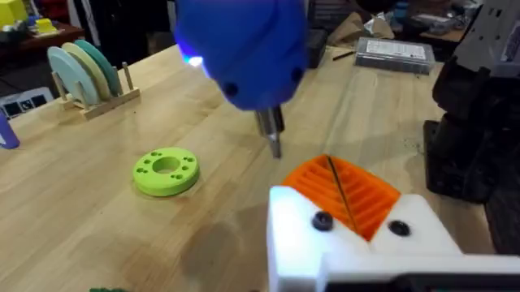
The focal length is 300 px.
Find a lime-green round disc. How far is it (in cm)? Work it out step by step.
Position in the image: (166, 167)
Endpoints: (133, 176), (198, 168)
Size in pixels = sqrt((198 - 133)^2 + (176 - 168)^2) = 65 px
Actual size ≈ 8.6 cm
Distance from the camera = focal length * actual size / size in pixels = 300 * 8.6 / 65 = 39.7 cm
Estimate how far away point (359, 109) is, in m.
0.606
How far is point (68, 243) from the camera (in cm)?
33.2
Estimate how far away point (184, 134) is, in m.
0.514
